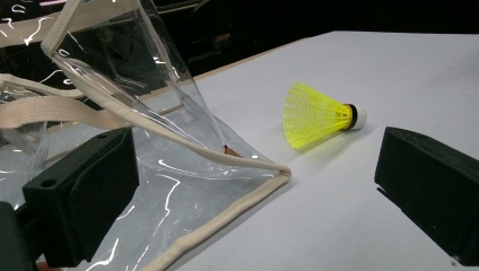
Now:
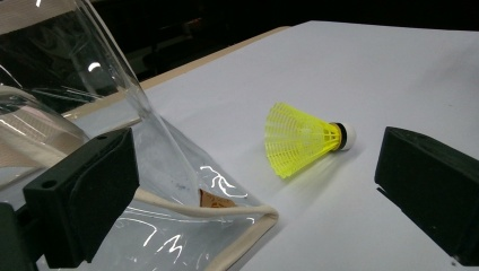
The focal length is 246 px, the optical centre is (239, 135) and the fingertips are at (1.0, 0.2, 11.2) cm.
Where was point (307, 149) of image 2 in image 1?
[320, 125]
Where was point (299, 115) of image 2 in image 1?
[315, 96]
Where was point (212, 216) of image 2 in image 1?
[234, 163]
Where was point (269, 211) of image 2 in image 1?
[283, 168]
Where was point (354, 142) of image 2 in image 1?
[364, 124]
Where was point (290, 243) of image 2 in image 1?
[301, 195]
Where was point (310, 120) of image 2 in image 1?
[324, 100]
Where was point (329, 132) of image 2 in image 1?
[340, 110]
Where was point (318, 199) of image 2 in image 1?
[327, 165]
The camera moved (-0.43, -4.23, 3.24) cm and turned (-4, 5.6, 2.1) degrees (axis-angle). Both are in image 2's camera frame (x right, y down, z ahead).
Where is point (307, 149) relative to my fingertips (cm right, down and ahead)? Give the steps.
Match in image 1: (320, 125)
Lens distortion: small
Without the rotation = (320, 125) rotated by (4, -5.6, -2.1) degrees = (294, 106)
Disparity in y = 106 − 149 = -43 px
Pixels from centre = 106 − 135 = -29 px
Depth = (focal length × move down − pixels from centre × move ahead) ÷ disparity = (246 × (-4.23) − (-29) × 3.24) ÷ (-43) = (-1040.58 − (-93.96)) ÷ (-43) = -946.62 ÷ (-43) = 22.0 cm
Right of the camera = (x − centre x) × depth ÷ focal length = (307 − 239) × 22.0 ÷ 246 = 6.1 cm
Down from the camera = (y − centre y) × depth ÷ focal length = (149 − 135) × 22.0 ÷ 246 = 1.3 cm
Offset = (right, down, depth) − fingertips = (6.1, 1.3, 22.0) − (1.0, 0.2, 11.2) = (5.1, 1.1, 10.8) cm
Between the fingers? no
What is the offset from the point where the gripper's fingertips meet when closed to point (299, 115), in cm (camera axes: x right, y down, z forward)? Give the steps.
Match in image 1: (315, 96)
Lens distortion: small
Without the rotation = (315, 96) rotated by (4, -5.6, -2.1) degrees = (288, 77)
Disparity in y = 77 − 115 = -38 px
Pixels from centre = 77 − 135 = -58 px
Depth = (focal length × move down − pixels from centre × move ahead) ÷ disparity = (246 × (-4.23) − (-58) × 3.24) ÷ (-38) = (-1040.58 − (-187.92)) ÷ (-38) = -852.66 ÷ (-38) = 22.4 cm
Right of the camera = (x − centre x) × depth ÷ focal length = (299 − 239) × 22.4 ÷ 246 = 5.5 cm
Down from the camera = (y − centre y) × depth ÷ focal length = (115 − 135) × 22.4 ÷ 246 = -1.8 cm
Offset = (right, down, depth) − fingertips = (5.5, -1.8, 22.4) − (1.0, 0.2, 11.2) = (4.5, -2.0, 11.2) cm
Between the fingers? no
